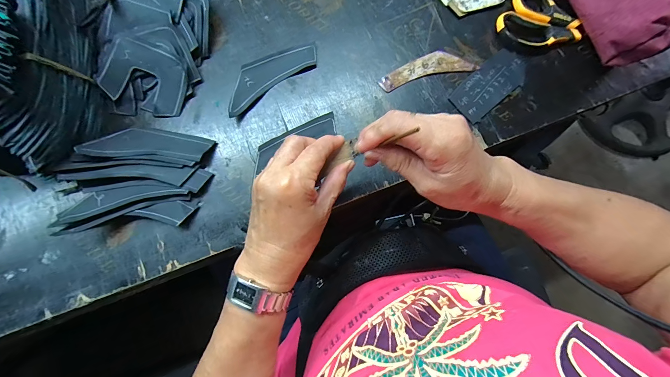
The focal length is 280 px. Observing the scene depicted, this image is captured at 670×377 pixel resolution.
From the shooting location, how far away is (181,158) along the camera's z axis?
325mm

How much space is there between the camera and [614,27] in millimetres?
336

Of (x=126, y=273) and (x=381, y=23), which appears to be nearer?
(x=126, y=273)

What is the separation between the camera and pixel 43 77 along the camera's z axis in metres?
0.278

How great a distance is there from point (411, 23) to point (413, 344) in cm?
37.9

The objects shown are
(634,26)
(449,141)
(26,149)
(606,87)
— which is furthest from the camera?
(606,87)

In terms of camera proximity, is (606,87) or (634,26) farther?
(606,87)

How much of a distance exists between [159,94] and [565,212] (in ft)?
1.446

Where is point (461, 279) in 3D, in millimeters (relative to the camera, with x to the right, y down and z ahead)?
(124, 89, 278)

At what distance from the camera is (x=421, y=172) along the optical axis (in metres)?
0.228

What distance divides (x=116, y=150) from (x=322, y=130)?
23.4cm

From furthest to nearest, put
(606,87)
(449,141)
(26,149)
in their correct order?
(606,87)
(26,149)
(449,141)

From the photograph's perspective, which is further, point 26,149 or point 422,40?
point 422,40

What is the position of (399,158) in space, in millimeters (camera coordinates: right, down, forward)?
(53, -24, 232)

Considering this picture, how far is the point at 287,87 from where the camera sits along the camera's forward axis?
1.178 ft

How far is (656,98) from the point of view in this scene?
1072mm

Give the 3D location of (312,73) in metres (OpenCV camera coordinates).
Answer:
(-0.029, -0.147, 0.362)

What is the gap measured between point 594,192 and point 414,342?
0.211 m

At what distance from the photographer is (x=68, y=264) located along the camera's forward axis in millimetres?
312

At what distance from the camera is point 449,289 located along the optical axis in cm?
24.7

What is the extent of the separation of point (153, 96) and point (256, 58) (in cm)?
13.4

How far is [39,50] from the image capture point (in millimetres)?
280

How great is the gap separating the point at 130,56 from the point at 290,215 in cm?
29.2
